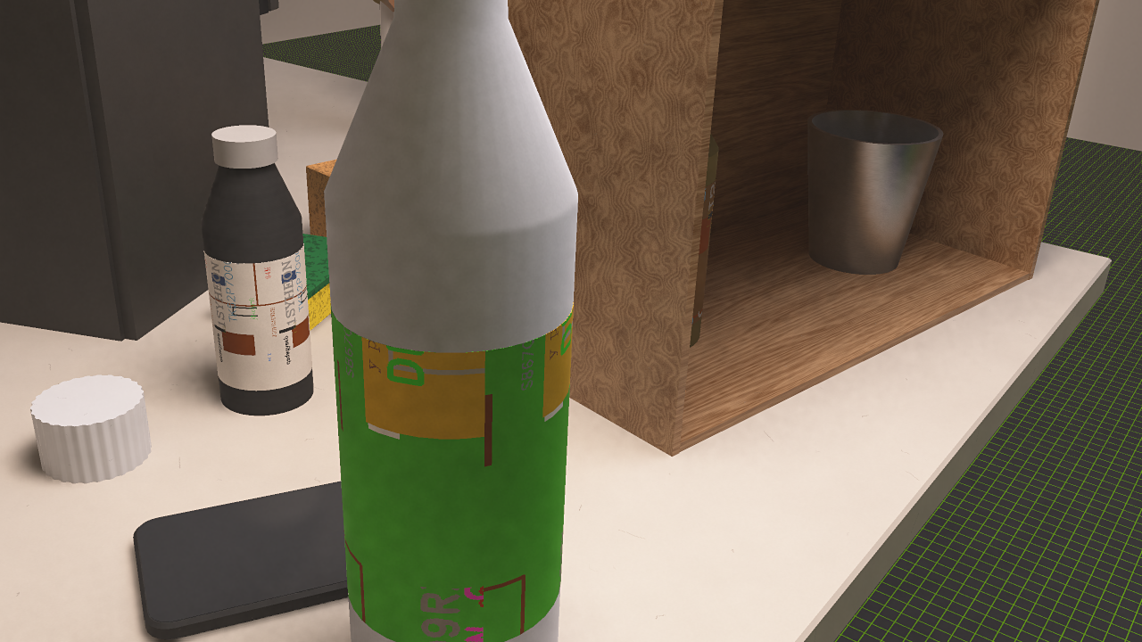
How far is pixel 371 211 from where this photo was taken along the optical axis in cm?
29.7

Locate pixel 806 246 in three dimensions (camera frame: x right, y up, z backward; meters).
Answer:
(0.175, 0.055, -0.803)

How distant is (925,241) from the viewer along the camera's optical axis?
82.4cm

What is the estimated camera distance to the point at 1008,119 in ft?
2.479

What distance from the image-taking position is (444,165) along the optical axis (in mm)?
292

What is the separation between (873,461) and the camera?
54.6 cm

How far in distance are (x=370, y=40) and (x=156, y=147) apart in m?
5.606

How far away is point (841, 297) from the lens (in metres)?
0.720

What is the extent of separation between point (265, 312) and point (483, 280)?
10.65 inches

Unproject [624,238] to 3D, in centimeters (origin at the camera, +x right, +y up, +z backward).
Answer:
(2.6, 4.0, -52.7)

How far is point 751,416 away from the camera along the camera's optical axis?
58.2 cm

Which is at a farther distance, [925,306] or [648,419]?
[925,306]

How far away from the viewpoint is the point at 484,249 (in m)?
0.297

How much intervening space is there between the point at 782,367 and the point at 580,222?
0.160 metres

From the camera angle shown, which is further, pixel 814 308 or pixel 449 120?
pixel 814 308

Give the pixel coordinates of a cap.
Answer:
(91, 428)

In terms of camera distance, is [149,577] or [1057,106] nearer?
[149,577]

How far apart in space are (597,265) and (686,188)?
0.078 m
